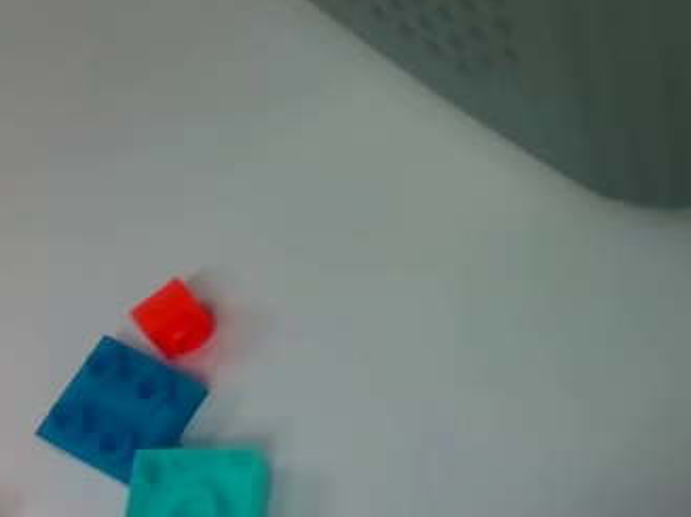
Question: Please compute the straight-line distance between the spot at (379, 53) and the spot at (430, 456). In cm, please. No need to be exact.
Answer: 12

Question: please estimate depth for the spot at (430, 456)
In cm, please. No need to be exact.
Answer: 31

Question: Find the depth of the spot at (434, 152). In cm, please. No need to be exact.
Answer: 35

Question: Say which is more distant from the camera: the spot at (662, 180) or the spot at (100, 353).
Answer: spot at (100, 353)

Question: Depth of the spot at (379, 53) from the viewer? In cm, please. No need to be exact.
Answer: 37

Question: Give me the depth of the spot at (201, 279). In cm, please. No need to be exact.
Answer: 36

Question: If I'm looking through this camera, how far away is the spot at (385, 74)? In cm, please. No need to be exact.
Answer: 37

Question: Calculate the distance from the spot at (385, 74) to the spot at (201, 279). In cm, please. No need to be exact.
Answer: 8

